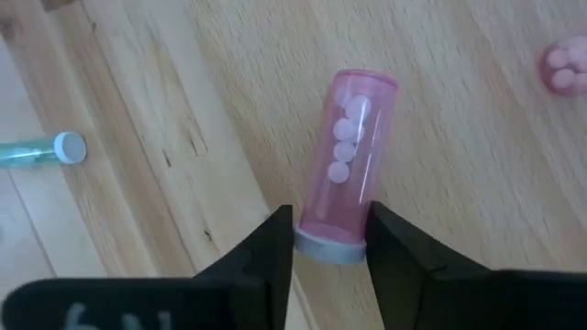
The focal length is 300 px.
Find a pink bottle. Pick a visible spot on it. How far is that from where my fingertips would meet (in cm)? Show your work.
Where the fingertips would meet: at (326, 217), depth ≈ 10.9 cm
Pink bottle: at (359, 104), depth ≈ 9.9 cm
Forward = object depth − fingertip depth = 9.9 − 10.9 = -1.0 cm
Right of the fingertips ≈ 1.0 cm
Down from the fingertips ≈ -3.9 cm
Distance = √(forward² + right² + down²) = √((-1.0)² + 1.0² + (-3.9)²) = 4.1 cm
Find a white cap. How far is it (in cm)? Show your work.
Pixel: (68, 143)
Opposite edges: (69, 132), (69, 163)
Apparent span = 163 − 132 = 31 px
Real span ≈ 2.6 cm
Depth = focal length × real span ÷ apparent span = 300 × 2.6 ÷ 31 = 25.2 cm
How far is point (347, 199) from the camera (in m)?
0.097
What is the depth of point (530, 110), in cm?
11.6
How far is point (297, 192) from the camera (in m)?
0.118
